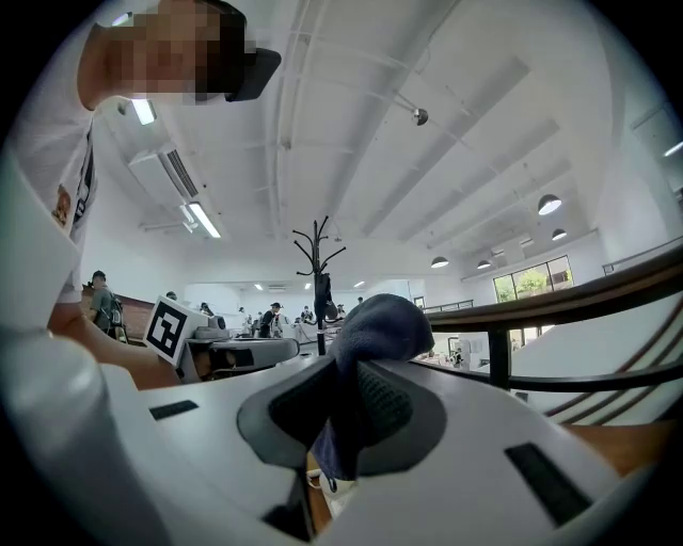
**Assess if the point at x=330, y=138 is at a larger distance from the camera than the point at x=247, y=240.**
No

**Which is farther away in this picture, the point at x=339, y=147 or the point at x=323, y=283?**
That would be the point at x=339, y=147.

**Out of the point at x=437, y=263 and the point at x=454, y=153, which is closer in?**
Going with the point at x=454, y=153.

